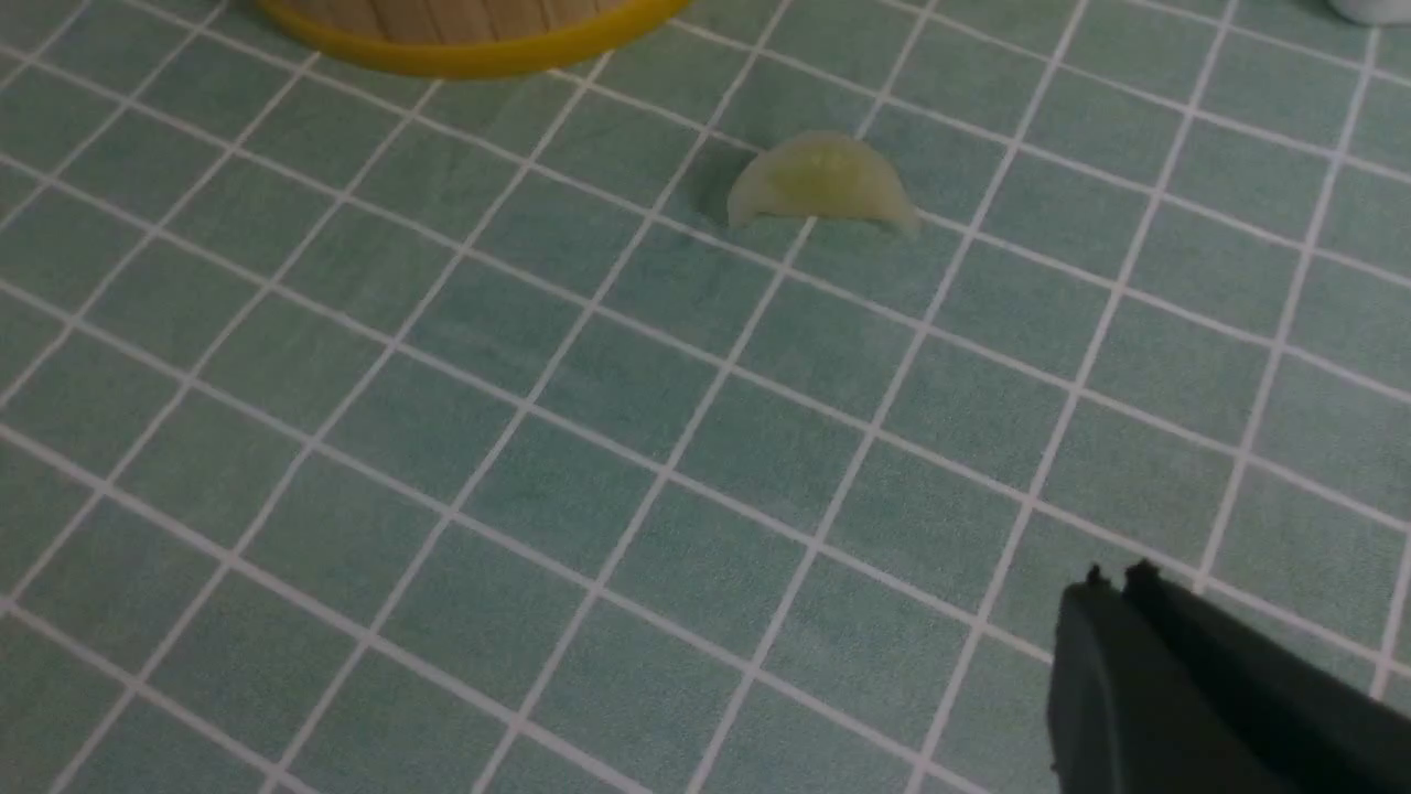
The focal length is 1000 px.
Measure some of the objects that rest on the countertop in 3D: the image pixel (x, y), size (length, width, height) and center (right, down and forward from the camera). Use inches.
- pale yellow fruit slice: [828, 174], [2.4, 0.8, 1.0], [1.5, -2.6, 12.7] in

